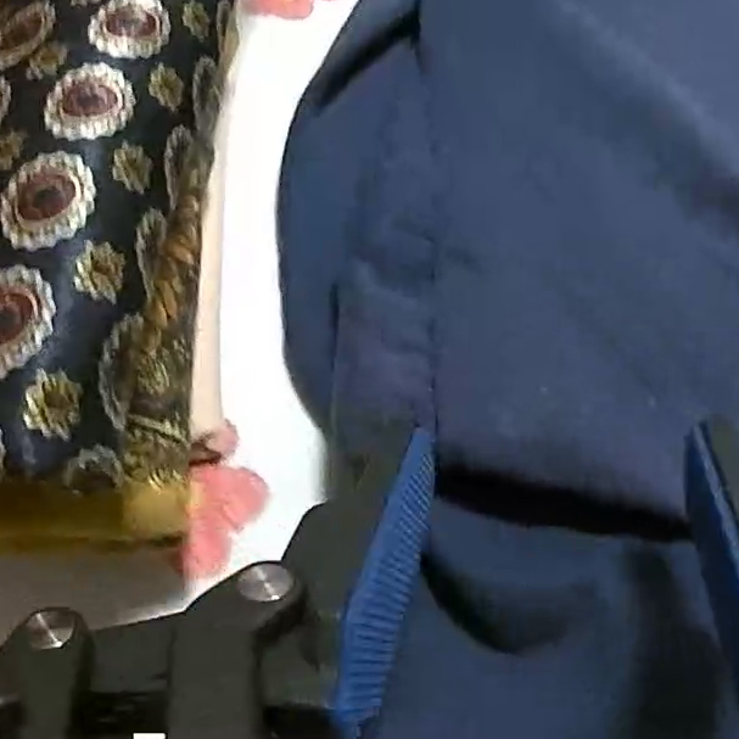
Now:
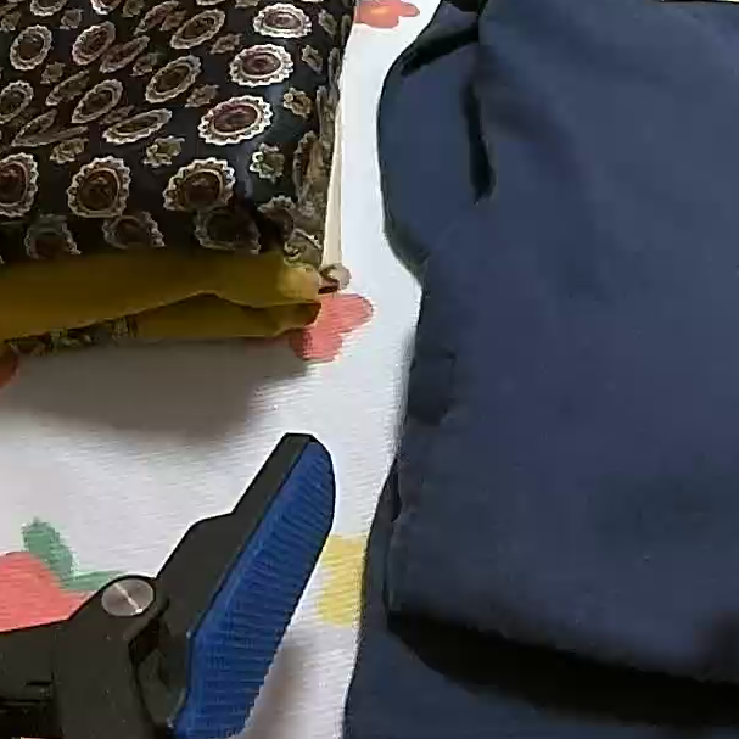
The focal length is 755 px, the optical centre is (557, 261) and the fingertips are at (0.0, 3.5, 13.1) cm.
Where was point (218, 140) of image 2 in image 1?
out of view
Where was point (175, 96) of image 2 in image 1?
out of view
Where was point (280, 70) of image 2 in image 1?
[74, 208]
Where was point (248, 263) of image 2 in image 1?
[75, 502]
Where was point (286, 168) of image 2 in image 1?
[86, 401]
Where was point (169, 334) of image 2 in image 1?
[12, 549]
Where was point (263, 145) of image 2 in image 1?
[42, 374]
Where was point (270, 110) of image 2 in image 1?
[54, 299]
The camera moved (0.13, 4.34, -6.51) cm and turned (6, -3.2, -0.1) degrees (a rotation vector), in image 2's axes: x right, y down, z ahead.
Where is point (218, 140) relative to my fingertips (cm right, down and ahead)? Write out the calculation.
Same point in image 1: out of view, so can't triangulate
Depth by eye ≈ 13.6 cm
Right of the camera ≈ -6.6 cm
Down from the camera ≈ -2.4 cm
From the fingertips = (right, down, depth) − fingertips = (-6.6, -2.4, 13.6) − (0.0, 3.5, 13.1) = (-6.6, -5.9, 0.5) cm
If I closed now, would that point be between the fingertips? no
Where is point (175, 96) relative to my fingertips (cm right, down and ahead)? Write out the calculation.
Same point in image 1: out of view, so can't triangulate
Depth by eye ≈ 14.8 cm
Right of the camera ≈ -8.4 cm
Down from the camera ≈ -3.6 cm
From the fingertips = (right, down, depth) − fingertips = (-8.4, -3.6, 14.8) − (0.0, 3.5, 13.1) = (-8.4, -7.1, 1.7) cm
If I closed now, would that point be between the fingertips? no
